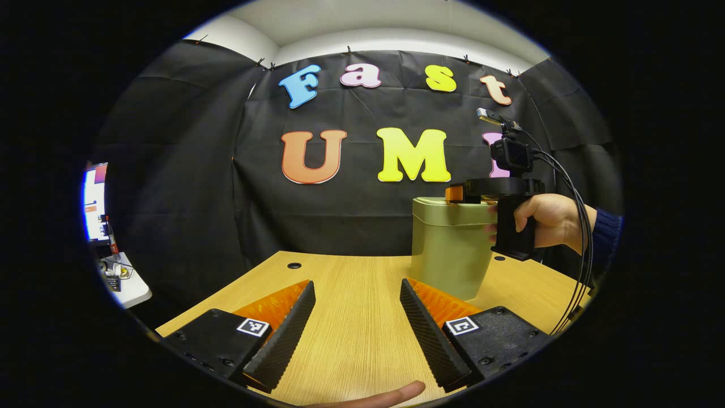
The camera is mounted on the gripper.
The green garbage bin @ (450, 250) sits 12.6in from the camera.
Measured point to point, the green garbage bin @ (450, 250) and the surface at (256, 217) are 30.9in apart.
The surface at (256, 217) appears at a camera distance of 29.3in.
Comparing how far the surface at (413, 105) and the surface at (363, 308) are from the camera, the farther is the surface at (413, 105).
Judging by eye, the surface at (477, 136) is 28.4in from the camera.
The distance from the camera to the surface at (456, 225) is 12.2in.
Of the surface at (231, 307) and the surface at (355, 228), the one with the larger depth is the surface at (355, 228).
